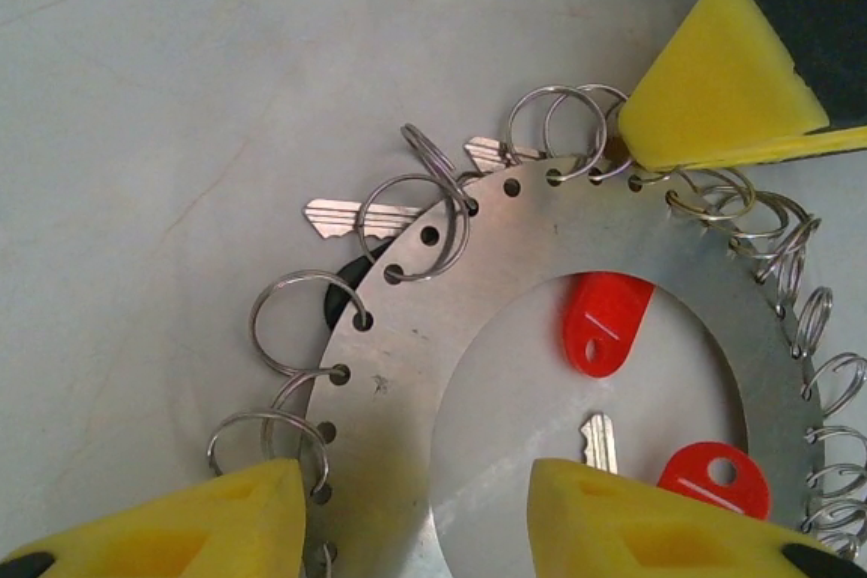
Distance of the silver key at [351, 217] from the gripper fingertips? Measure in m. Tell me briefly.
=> Roughly 0.06 m.
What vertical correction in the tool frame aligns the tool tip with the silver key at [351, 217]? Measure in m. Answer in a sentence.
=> The up/down offset of the silver key at [351, 217] from the tool axis, in the tool frame, is 0.03 m up.
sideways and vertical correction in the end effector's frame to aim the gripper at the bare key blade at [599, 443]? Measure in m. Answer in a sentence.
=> It's 0.04 m to the right and 0.03 m down.
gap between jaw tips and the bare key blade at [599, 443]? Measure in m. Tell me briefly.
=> 0.07 m in a straight line.
